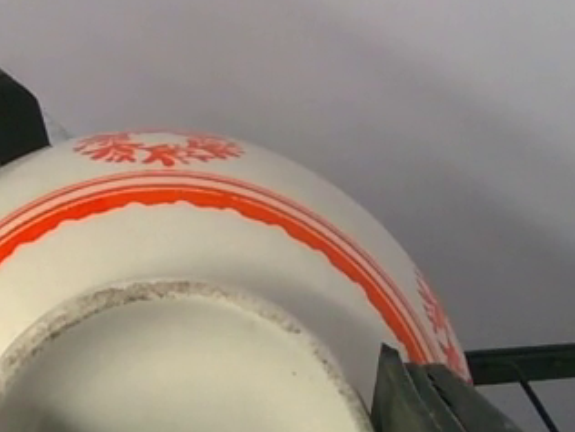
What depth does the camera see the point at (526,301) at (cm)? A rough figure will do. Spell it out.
Forty-two centimetres.
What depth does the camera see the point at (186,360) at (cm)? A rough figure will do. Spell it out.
Ten centimetres.
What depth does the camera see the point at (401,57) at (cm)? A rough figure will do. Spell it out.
Forty centimetres.
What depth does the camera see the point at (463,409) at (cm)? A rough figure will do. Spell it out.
Eight centimetres.
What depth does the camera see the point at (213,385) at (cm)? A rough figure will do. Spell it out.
Ten centimetres.
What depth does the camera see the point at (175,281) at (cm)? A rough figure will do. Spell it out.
Nine centimetres.
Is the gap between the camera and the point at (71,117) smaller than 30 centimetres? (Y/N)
N.
